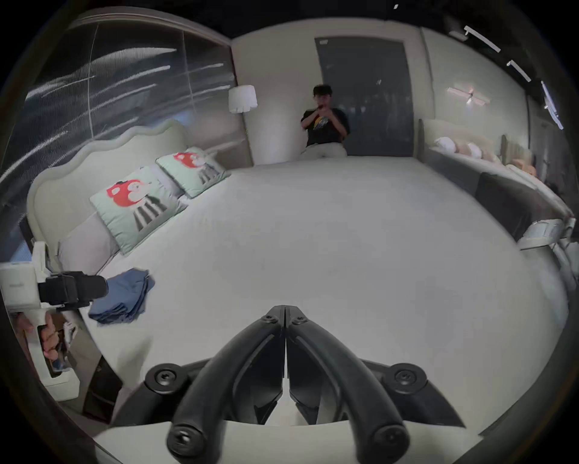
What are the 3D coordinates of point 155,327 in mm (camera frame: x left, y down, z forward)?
(282, 197, 251)

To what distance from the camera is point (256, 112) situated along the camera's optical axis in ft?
7.834

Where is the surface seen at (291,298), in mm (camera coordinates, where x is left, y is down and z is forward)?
(-3, 116, 293)

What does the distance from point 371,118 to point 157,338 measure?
3189 mm

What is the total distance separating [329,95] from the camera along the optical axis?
1402 millimetres

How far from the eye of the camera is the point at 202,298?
31.2cm

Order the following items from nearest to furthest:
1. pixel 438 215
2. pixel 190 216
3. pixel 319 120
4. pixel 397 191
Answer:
pixel 438 215
pixel 397 191
pixel 190 216
pixel 319 120

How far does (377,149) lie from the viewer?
7.871 feet

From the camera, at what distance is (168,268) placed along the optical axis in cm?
41.0

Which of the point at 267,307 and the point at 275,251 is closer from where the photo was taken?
the point at 267,307

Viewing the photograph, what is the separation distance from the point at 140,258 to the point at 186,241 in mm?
222

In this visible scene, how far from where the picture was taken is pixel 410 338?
7.23 inches

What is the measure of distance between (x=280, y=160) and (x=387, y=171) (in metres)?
2.291

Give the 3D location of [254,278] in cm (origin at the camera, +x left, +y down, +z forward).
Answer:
(7.2, 9.5, 34.5)

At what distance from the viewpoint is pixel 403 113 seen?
1.906m

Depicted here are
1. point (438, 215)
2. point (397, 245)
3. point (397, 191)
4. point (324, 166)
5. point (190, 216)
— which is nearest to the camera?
point (397, 245)

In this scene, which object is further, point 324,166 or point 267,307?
point 324,166

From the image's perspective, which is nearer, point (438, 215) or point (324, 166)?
point (438, 215)

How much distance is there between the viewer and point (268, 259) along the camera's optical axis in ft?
1.275

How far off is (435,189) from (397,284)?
608 millimetres

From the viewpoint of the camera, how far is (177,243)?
0.518 metres

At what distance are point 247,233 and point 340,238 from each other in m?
0.265

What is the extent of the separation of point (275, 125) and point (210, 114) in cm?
112.5
